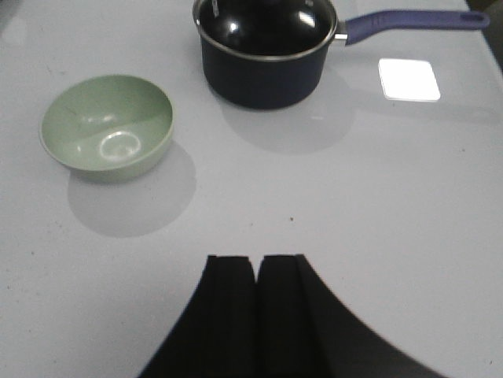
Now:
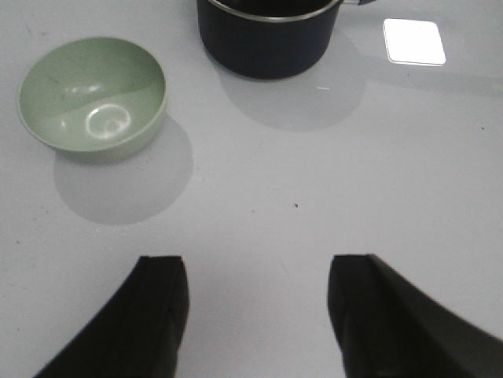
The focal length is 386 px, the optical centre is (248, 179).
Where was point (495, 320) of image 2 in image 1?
[483, 327]
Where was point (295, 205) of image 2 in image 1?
[291, 219]
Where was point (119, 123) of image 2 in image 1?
[129, 148]
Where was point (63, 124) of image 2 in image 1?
[79, 148]
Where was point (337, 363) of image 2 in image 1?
hidden
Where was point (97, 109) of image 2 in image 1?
[110, 136]
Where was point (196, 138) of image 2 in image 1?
[199, 160]
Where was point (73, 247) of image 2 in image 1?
[83, 258]
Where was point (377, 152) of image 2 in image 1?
[367, 173]
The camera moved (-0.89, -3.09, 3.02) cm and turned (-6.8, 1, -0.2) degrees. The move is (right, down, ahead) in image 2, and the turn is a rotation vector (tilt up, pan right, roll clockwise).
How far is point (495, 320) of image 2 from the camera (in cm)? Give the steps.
Same point in image 1: (483, 327)
Lens distortion: small
Without the rotation = (483, 327) rotated by (6.8, -1, 0.2) degrees = (465, 276)
Shift in y = 276 - 320 = -44 px
Pixels from centre = 276 - 179 = 97 px
Depth = (focal length · move down - pixels from centre · move ahead) / shift = (386 · (-3.09) - 97 · 3.02) / (-44) = (-1192.74 - 292.94) / (-44) = -1485.68 / (-44) = 33.8 cm
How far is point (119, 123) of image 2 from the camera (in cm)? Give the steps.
Same point in image 1: (129, 148)
Lens distortion: small
Without the rotation = (129, 148) rotated by (6.8, -1, 0.2) degrees = (120, 100)
Shift in y = 100 - 123 = -23 px
Pixels from centre = 100 - 179 = -79 px
Depth = (focal length · move down - pixels from centre · move ahead) / shift = (386 · (-3.09) - (-79) · 3.02) / (-23) = (-1192.74 - (-238.58)) / (-23) = -954.16 / (-23) = 41.5 cm
